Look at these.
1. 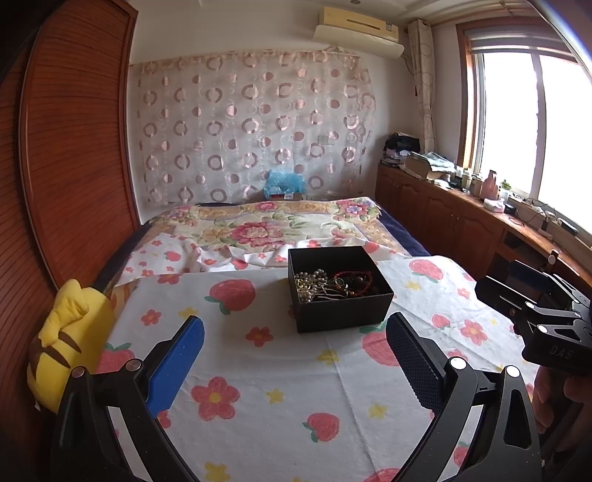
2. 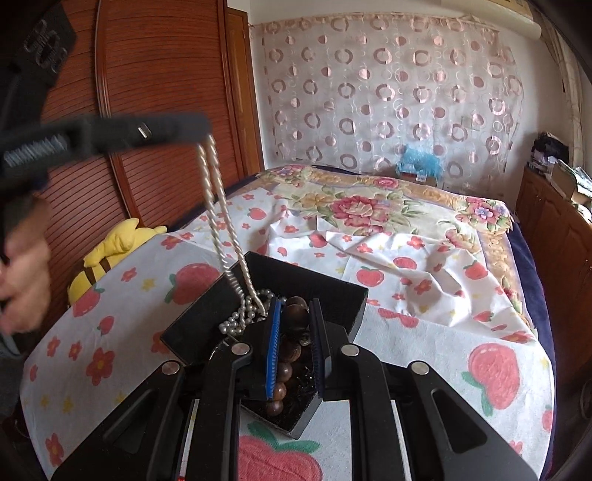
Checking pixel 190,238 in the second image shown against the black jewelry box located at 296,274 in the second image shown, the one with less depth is the black jewelry box located at 296,274 in the second image shown.
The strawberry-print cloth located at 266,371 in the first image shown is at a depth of 0.24 meters.
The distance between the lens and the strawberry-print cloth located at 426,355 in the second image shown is 0.17 meters.
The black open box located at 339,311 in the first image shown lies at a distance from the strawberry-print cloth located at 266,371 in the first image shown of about 0.11 meters.
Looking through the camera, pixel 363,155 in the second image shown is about 1.77 meters away.
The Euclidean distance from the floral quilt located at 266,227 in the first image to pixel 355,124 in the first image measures 1.45 meters.
